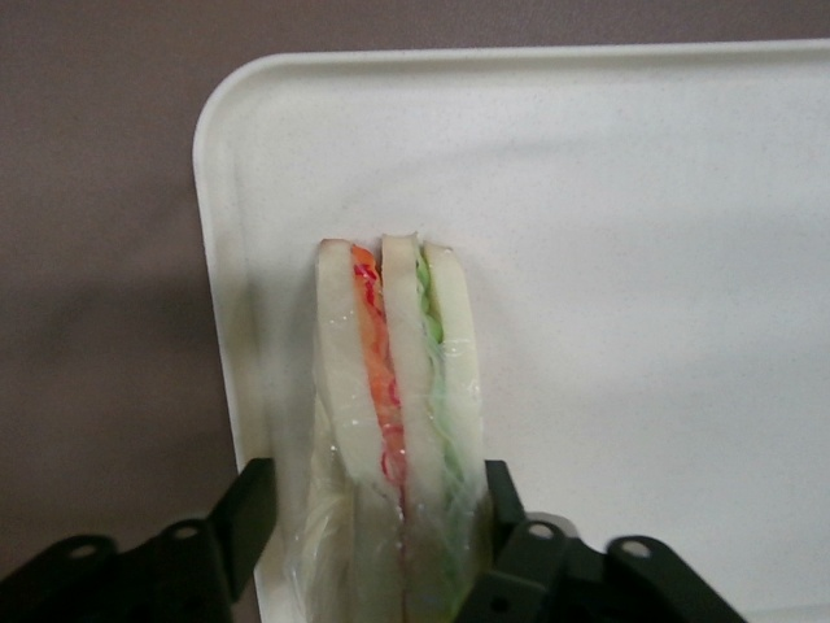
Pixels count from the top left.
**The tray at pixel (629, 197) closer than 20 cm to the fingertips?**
yes

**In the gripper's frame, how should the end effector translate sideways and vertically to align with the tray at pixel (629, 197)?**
right: 9.3 cm / up: 9.2 cm

